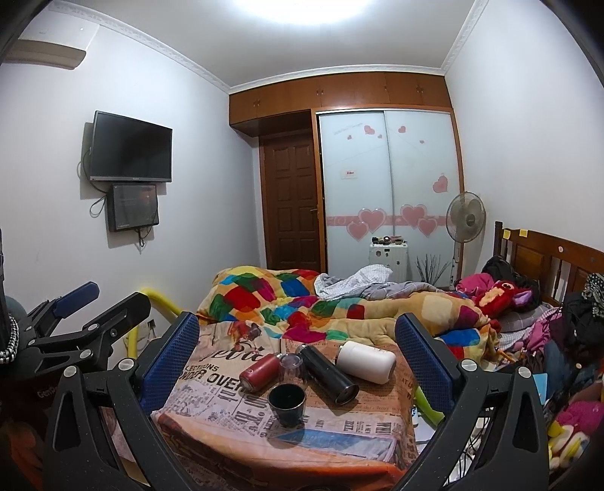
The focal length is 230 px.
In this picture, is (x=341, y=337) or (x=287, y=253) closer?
(x=341, y=337)

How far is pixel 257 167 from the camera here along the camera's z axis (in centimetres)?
314.0

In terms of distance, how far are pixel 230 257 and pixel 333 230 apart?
3.884 feet

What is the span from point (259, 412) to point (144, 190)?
149.8cm

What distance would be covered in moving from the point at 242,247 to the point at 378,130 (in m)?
2.095

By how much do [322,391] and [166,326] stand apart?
1.543 meters

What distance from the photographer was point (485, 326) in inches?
26.12

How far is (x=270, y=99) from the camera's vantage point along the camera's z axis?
2.272 metres

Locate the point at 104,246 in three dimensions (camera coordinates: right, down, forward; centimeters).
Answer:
(-116.2, -2.1, 107.3)

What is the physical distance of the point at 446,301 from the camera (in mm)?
754

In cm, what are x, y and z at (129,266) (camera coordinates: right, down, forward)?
(-110.2, 10.7, 127.2)

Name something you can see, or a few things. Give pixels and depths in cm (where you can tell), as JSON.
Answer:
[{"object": "small dark cup", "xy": [287, 403], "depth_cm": 40.3}, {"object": "clear glass", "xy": [290, 368]}, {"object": "white flask", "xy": [365, 360], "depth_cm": 47.9}, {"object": "newspaper-print cloth", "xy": [211, 400], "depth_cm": 46.3}, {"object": "red flask", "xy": [259, 372], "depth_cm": 50.0}, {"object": "black flask", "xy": [328, 374], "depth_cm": 46.9}]

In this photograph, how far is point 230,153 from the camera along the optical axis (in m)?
2.548

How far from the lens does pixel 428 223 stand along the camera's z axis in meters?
2.086

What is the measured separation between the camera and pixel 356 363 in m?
0.488

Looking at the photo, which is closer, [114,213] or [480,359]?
[480,359]

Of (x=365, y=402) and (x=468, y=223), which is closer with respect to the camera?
(x=365, y=402)

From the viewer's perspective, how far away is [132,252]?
1.308 meters
